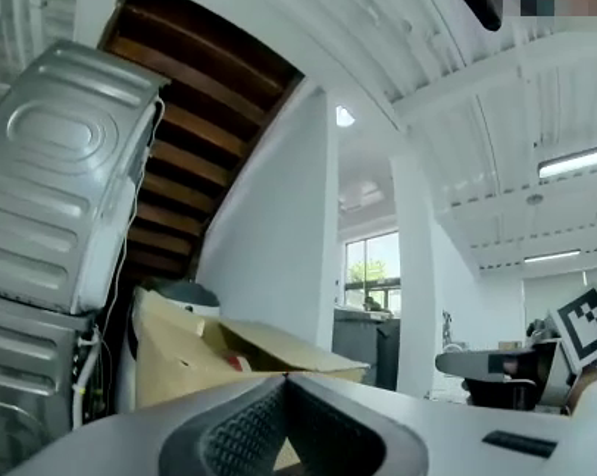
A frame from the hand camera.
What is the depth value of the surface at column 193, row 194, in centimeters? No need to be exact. About 173 cm
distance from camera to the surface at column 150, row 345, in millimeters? About 401 mm
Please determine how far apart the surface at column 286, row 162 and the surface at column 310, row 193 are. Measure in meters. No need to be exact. About 0.44 m
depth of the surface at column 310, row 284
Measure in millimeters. About 943 mm
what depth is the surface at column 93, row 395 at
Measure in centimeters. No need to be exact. About 39 cm
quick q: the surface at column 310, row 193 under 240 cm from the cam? Yep
